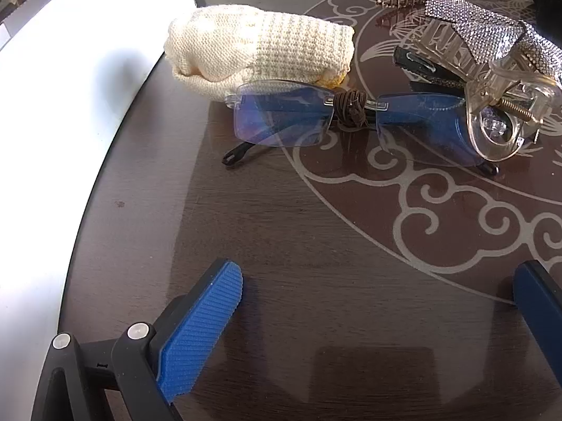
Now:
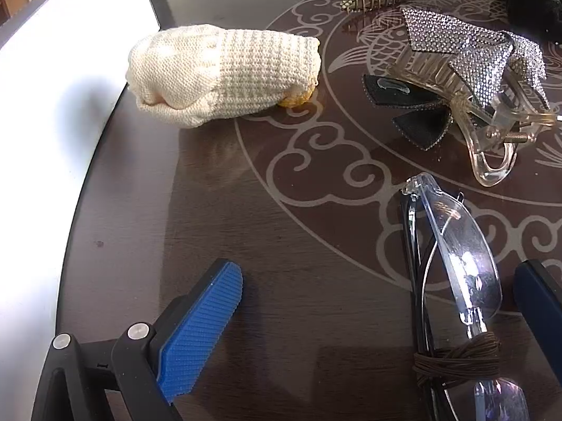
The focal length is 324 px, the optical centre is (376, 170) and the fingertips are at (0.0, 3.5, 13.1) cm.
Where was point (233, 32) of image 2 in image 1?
[272, 14]
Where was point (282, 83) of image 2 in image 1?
[316, 66]
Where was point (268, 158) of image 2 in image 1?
[296, 135]
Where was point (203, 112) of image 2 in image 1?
[236, 87]
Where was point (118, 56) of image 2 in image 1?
[153, 31]
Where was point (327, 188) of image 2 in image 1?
[350, 168]
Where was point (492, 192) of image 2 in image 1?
[508, 186]
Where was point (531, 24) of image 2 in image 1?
[558, 33]
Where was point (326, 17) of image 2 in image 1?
[361, 10]
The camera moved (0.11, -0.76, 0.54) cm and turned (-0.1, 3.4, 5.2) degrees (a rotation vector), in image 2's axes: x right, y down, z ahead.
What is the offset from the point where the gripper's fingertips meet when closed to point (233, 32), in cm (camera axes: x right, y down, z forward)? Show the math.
In image 1: (272, 14)
Lens distortion: large, but it mostly cancels out here
Without the rotation = (272, 14) rotated by (0.1, -3.4, -5.2) degrees = (236, 21)
Disparity in y = 21 - 32 = -11 px
Pixels from centre = 21 - 170 = -149 px
Depth = (focal length * move down - pixels from centre * move ahead) / disparity = (324 * (-0.76) - (-149) * 0.54) / (-11) = (-246.24 - (-80.46)) / (-11) = -165.78 / (-11) = 15.1 cm
Right of the camera ~ -7.7 cm
Down from the camera ~ -7.4 cm
From the fingertips = (right, down, depth) - fingertips = (-7.7, -7.4, 15.1) - (0.0, 3.5, 13.1) = (-7.7, -10.9, 2.0) cm
Between the fingers? no
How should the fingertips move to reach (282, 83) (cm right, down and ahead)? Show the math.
In image 1: (316, 66)
Lens distortion: small
Without the rotation = (316, 66) rotated by (0.1, -3.4, -5.2) degrees = (286, 71)
Disparity in y = 71 - 83 = -12 px
Pixels from centre = 71 - 170 = -99 px
Depth = (focal length * move down - pixels from centre * move ahead) / disparity = (324 * (-0.76) - (-99) * 0.54) / (-12) = (-246.24 - (-53.46)) / (-12) = -192.78 / (-12) = 16.1 cm
Right of the camera ~ -4.9 cm
Down from the camera ~ -4.5 cm
From the fingertips = (right, down, depth) - fingertips = (-4.9, -4.5, 16.1) - (0.0, 3.5, 13.1) = (-4.9, -8.0, 3.0) cm
Between the fingers? no
